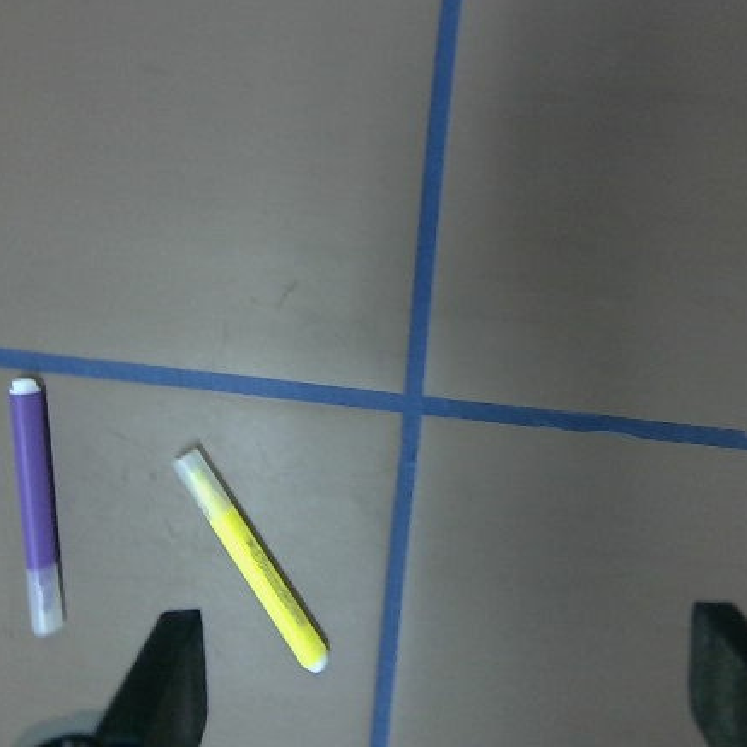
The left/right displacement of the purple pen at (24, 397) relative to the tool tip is 0.197 m left.
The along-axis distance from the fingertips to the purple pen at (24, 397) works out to 0.247 m.
